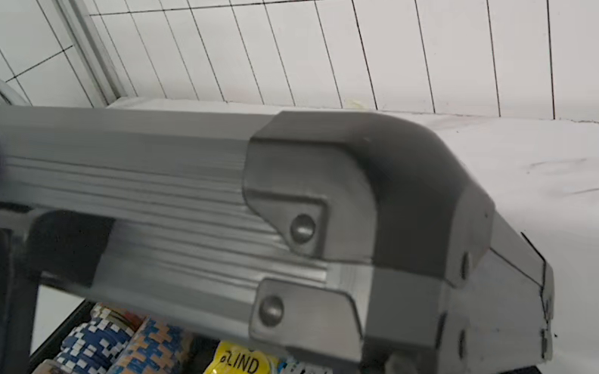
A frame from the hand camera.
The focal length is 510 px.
- What distance separates the spot at [326, 47] from the camera? No need to be exact.
- ~60 centimetres
- I want to know how far the spot at [387, 72] is from the camera. No need to be exact.
- ~57 centimetres
- What's the camera depth reading for the spot at [17, 167]? No need to be exact.
- ~17 centimetres
- what depth is the spot at [225, 310] at
No need to be exact.
- ~13 centimetres
- Of the two, the spot at [281, 29] and the spot at [485, 327], which one is farther back?
- the spot at [281, 29]
- distance from camera to the spot at [264, 2]? No need to be exact.
- ~63 centimetres
